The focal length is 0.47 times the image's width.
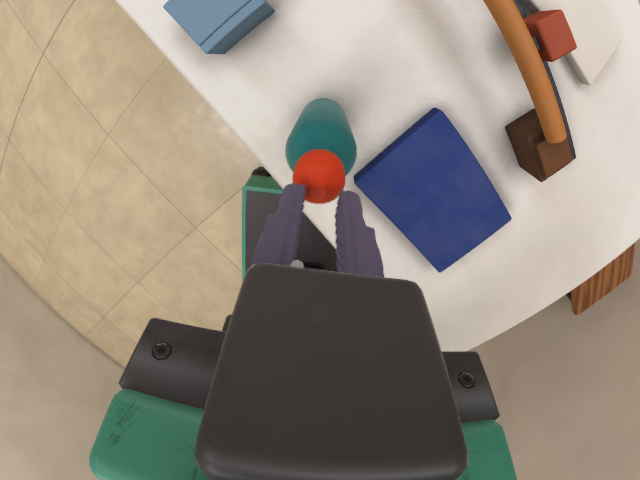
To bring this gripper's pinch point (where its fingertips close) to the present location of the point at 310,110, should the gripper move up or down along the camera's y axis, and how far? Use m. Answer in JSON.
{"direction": "up", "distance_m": 0.095}

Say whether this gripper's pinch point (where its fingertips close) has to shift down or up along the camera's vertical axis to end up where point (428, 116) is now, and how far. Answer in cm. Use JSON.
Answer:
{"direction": "up", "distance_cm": 12.3}

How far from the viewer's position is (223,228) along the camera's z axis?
4.268ft

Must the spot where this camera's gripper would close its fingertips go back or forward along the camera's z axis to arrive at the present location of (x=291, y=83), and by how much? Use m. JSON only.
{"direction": "forward", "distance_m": 0.155}

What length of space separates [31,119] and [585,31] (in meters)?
2.005

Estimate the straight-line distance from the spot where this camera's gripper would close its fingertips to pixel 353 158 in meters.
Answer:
0.071

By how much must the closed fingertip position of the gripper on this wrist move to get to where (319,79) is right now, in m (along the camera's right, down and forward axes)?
(-0.001, -0.165, 0.152)

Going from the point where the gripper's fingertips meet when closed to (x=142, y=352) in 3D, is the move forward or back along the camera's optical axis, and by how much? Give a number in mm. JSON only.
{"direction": "back", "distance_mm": 114}

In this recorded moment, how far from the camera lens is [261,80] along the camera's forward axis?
32.0 centimetres

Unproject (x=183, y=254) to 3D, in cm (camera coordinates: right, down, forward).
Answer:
(-66.9, 7.1, 138.7)

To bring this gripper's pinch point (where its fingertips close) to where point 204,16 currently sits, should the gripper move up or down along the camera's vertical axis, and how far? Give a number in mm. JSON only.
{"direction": "up", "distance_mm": 200}

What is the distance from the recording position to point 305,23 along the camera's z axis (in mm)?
282

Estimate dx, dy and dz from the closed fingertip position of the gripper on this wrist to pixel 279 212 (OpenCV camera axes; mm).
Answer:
(-18, 10, -35)

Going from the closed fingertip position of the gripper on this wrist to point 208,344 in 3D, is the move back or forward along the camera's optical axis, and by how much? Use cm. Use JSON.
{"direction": "back", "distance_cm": 10.8}

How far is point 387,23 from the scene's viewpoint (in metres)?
0.279

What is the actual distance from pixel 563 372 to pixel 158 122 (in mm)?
1962

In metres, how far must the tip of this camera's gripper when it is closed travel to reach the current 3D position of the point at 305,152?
0.048

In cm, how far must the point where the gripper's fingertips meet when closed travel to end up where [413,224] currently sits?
25.5

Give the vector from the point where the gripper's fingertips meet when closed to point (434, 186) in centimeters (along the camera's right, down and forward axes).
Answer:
(14.3, -4.5, 19.2)

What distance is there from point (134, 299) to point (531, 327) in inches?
85.59
